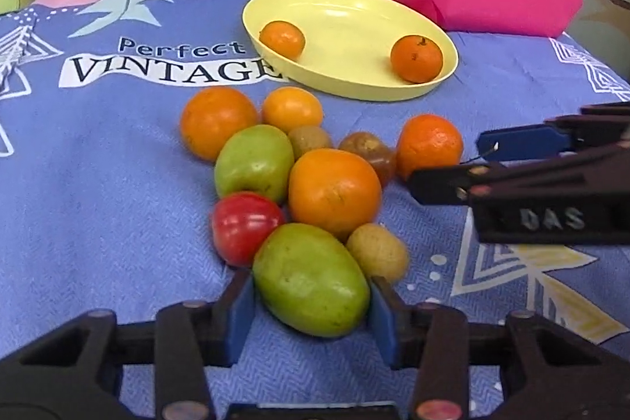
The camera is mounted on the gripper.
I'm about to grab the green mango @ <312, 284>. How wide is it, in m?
approximately 0.04 m
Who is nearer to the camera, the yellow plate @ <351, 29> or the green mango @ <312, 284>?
the green mango
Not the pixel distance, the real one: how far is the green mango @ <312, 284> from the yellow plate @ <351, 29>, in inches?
approximately 12 in
